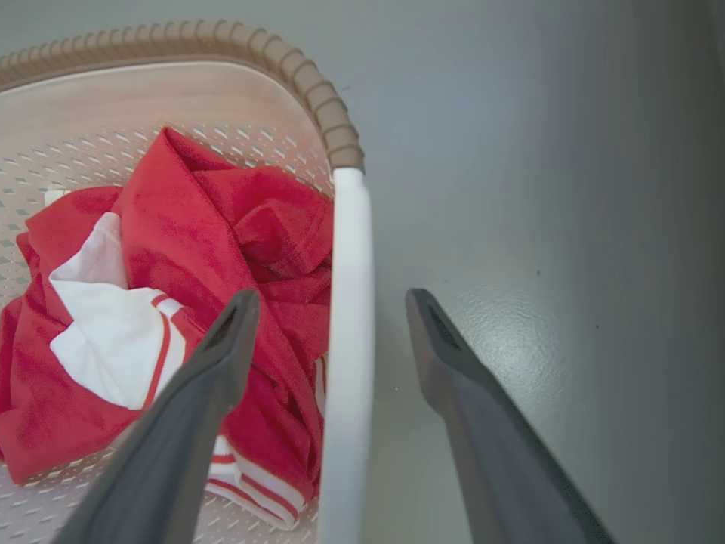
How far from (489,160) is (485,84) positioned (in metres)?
0.048

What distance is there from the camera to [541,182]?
217mm

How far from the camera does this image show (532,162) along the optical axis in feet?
0.721

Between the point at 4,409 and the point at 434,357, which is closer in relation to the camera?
the point at 434,357

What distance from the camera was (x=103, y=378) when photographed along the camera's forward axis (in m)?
0.157

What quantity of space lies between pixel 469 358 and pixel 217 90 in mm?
134

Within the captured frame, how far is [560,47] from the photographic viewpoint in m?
0.225

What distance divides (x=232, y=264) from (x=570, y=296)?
0.170 metres

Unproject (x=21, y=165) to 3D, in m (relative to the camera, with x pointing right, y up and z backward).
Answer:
(-0.183, 0.058, -0.173)

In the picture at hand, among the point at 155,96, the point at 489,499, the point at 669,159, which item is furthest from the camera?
the point at 669,159

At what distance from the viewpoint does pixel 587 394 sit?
193mm

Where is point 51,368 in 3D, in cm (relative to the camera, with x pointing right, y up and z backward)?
(-17.1, -5.3, -18.1)

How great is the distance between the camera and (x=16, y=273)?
0.652 feet

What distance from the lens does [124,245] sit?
149mm

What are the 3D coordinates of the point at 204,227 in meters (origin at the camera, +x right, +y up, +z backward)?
(-0.065, 0.019, -0.145)

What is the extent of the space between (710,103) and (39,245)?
1.224 feet

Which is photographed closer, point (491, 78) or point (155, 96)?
point (155, 96)

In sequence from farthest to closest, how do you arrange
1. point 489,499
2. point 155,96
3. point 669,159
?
1. point 669,159
2. point 155,96
3. point 489,499

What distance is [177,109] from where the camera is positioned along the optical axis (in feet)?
0.491

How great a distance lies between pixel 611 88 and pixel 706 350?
0.475 feet

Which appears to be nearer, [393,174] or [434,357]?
[434,357]

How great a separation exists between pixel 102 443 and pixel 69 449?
1.7cm

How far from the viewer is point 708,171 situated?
0.205 meters
